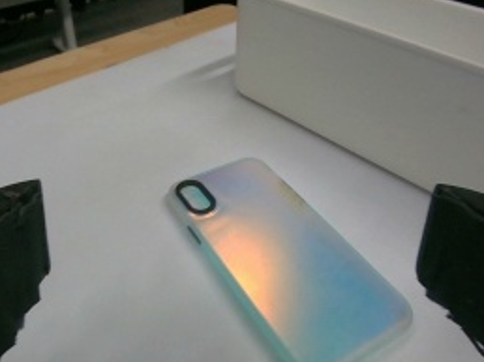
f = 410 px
the case longest visible dimension:
15 centimeters
